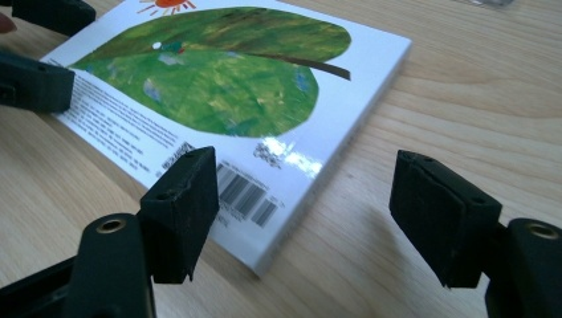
(1) Now determine: point 172,276 or point 379,253, which is farther from the camera? Reply in plain English.
Solution: Point 379,253.
(2) Let me know whether point 475,277 is farther from the camera than 10 cm. Yes or no?
Solution: No
(3) Which one is closer up, point 218,305 or point 39,155? Reply in plain English.
Solution: Point 218,305, I think.
(4) I want to know how far point 80,43 is from the camera. (in centimetres) Reply in plain English.
Solution: Close to 17.6 cm.
(5) Let me check the distance from point 218,305 to point 39,155. (in centimetres) Reply in plain English.
Solution: Roughly 12.1 cm.
(6) How far is point 379,253 to point 475,277? (in centimetres) Reply in plain English.
Solution: roughly 4.0 cm
